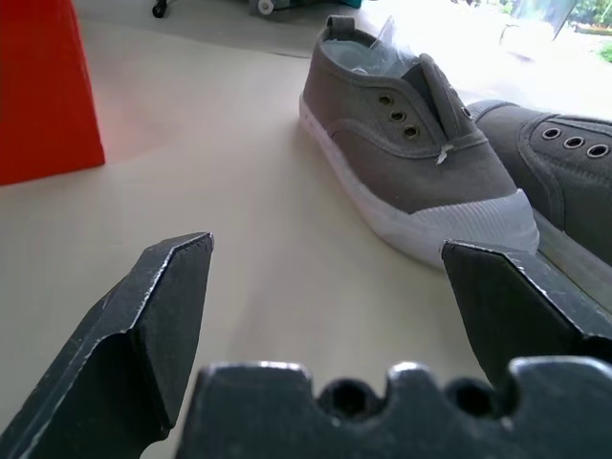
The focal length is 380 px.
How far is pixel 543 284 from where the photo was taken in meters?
0.068

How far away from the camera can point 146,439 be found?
6.5cm

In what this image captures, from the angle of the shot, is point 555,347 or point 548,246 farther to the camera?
point 548,246

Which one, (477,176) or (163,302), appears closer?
(163,302)

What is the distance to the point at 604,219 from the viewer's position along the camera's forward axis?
0.513ft

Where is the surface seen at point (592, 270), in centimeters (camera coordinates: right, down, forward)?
(12.7, 1.8, 16.2)

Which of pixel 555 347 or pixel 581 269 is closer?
pixel 555 347

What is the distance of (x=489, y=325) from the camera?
0.266ft

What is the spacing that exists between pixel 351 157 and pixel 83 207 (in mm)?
130

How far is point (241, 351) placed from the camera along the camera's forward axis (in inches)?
5.04

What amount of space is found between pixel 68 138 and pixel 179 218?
0.065 m

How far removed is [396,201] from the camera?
17.5cm

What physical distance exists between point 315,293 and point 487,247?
0.268 feet

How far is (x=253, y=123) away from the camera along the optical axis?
0.817ft

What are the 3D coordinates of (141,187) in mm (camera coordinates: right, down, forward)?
(-79, -20, 185)

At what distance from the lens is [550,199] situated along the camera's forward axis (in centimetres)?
17.5

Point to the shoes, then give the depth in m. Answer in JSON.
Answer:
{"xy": [411, 162], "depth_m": 0.177}

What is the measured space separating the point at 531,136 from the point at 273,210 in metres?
0.137
